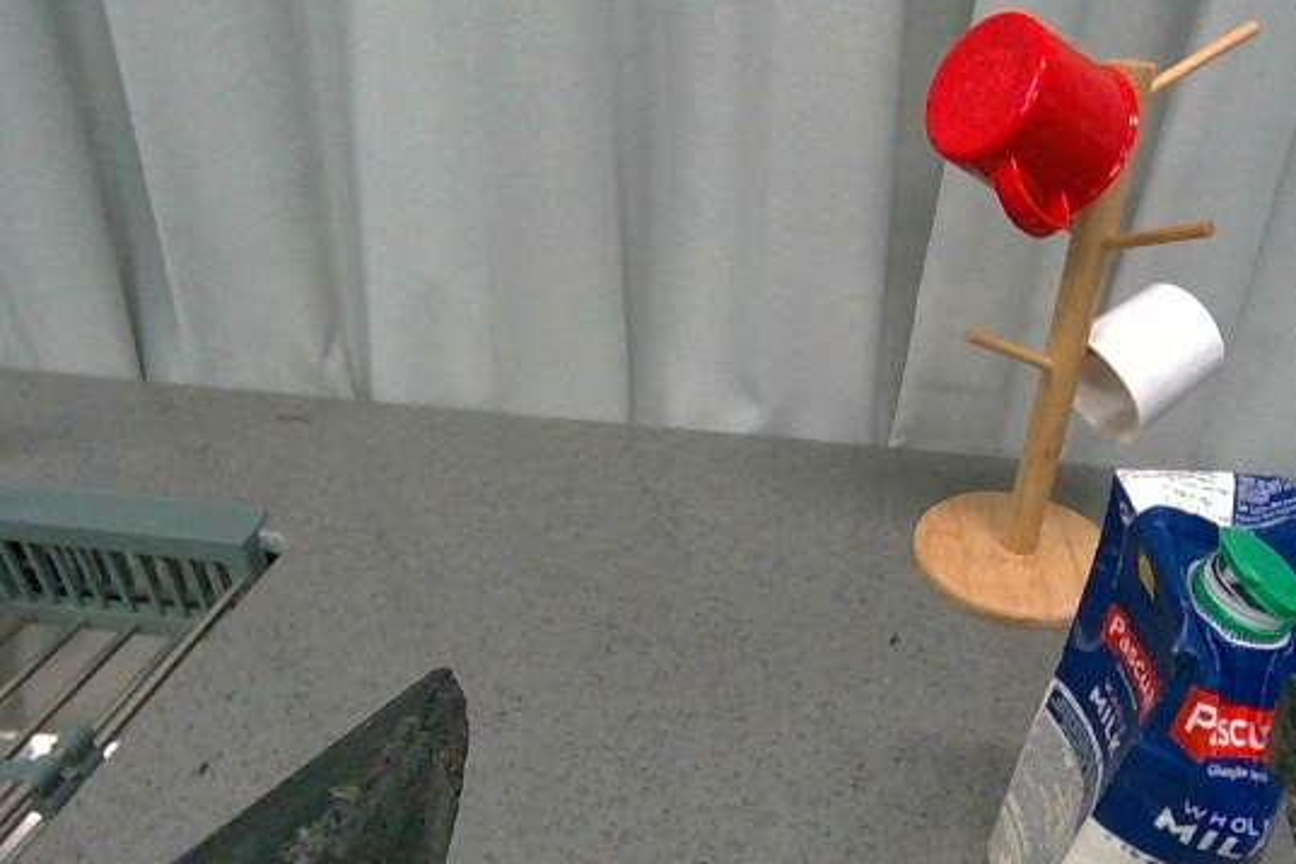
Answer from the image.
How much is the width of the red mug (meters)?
0.094 metres.

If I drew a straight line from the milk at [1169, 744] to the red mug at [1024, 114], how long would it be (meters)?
0.266 metres.

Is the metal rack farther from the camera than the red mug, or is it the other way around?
The metal rack.

